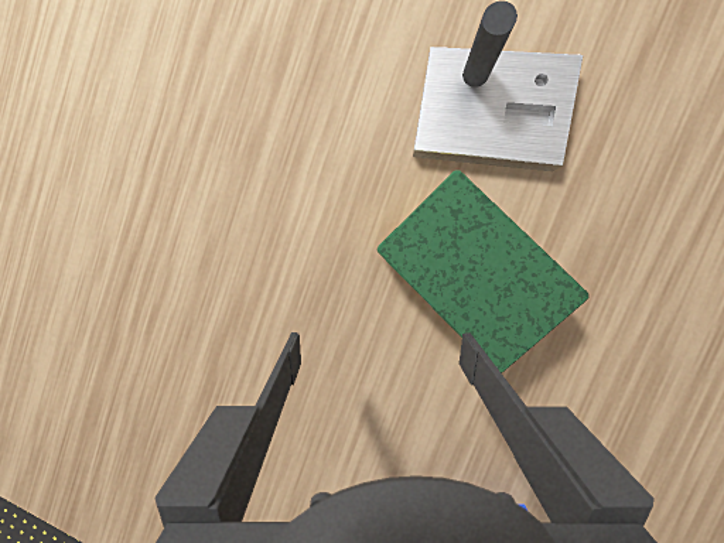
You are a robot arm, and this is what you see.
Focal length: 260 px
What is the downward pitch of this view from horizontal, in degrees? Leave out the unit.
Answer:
83
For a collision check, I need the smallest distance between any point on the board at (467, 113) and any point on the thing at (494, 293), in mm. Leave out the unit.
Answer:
17
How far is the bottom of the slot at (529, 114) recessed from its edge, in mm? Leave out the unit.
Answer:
6
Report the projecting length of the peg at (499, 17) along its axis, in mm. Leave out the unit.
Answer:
37
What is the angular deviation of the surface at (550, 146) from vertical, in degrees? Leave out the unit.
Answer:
90
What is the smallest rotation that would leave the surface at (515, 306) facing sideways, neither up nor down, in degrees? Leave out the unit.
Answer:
90
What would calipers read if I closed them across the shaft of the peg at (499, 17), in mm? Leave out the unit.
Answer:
16
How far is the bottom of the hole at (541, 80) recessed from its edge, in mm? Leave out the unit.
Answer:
4
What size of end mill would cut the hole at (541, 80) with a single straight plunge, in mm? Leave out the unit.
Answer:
8
